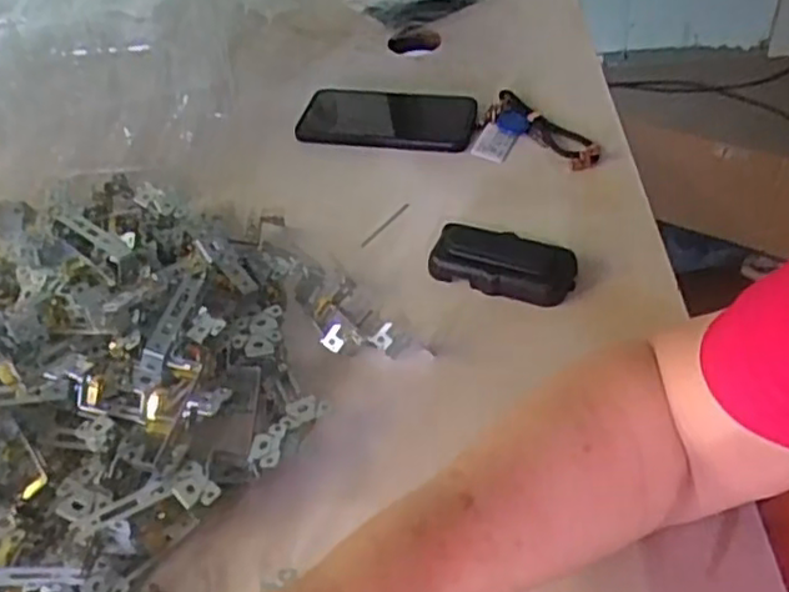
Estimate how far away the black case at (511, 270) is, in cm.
57.4
